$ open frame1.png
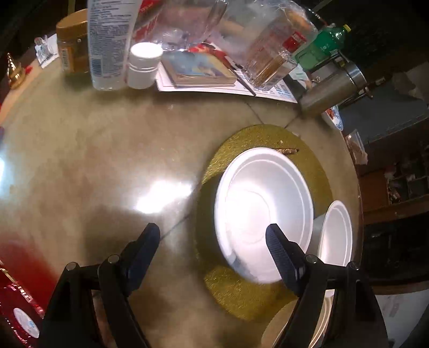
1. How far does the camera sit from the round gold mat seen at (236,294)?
Approximately 162 mm.
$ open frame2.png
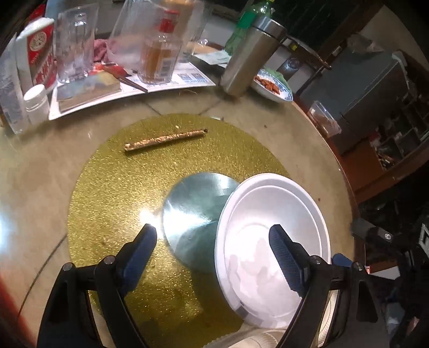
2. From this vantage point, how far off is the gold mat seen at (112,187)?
150 mm, roughly.
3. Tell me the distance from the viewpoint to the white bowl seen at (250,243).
I'd say 175 mm.
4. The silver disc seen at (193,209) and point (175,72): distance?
~279 mm
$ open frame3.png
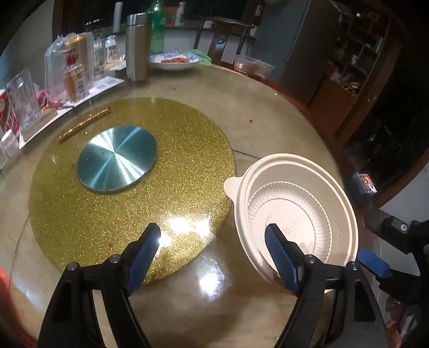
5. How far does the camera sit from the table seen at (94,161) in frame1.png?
Roughly 147 mm.
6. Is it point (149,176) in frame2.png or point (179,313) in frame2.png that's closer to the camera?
Closer: point (179,313) in frame2.png
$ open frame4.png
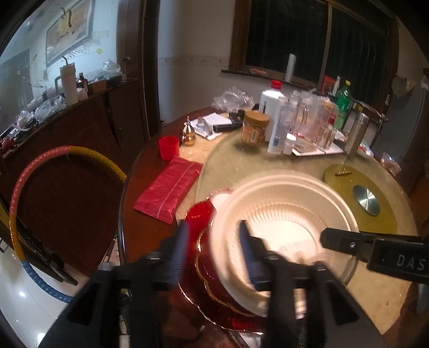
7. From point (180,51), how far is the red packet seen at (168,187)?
Roughly 1639 mm.
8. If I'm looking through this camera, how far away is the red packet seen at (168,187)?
That's 321 mm.
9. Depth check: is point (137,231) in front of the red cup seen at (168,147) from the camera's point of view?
Yes.
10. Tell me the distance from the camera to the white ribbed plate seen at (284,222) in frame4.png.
It's about 164 mm away.
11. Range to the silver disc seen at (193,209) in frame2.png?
I'd estimate 172 mm.
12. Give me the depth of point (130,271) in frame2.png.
68 mm.
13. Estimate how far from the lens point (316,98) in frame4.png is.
That's 437 mm.
